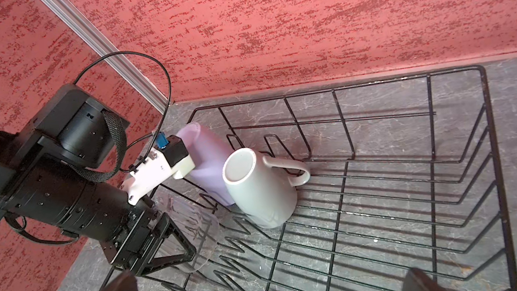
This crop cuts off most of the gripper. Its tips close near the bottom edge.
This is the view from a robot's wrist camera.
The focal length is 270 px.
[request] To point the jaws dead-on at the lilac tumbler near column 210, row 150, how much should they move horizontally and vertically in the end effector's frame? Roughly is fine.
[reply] Left by 9 centimeters, down by 12 centimeters
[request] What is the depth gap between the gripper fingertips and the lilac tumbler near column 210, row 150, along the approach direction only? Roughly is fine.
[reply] 29 centimeters
